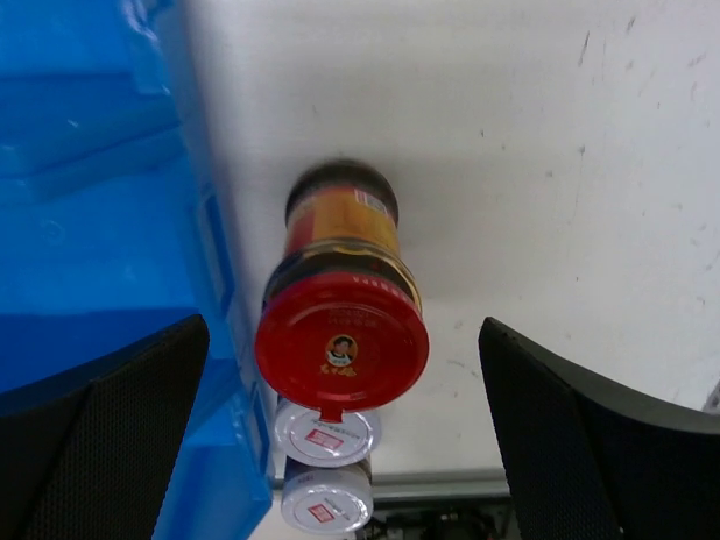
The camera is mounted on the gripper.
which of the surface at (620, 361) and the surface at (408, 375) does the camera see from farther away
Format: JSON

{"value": "surface at (620, 361)"}

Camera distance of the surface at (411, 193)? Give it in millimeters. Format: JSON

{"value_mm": 281}

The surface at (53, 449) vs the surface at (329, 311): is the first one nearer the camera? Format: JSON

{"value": true}

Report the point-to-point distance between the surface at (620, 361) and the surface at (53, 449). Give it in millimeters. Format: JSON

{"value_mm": 396}

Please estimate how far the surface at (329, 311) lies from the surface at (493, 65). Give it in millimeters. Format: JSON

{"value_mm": 171}

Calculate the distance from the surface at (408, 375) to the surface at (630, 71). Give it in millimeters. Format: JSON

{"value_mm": 210}

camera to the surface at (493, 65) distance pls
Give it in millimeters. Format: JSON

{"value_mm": 243}

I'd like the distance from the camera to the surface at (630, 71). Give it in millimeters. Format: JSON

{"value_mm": 247}

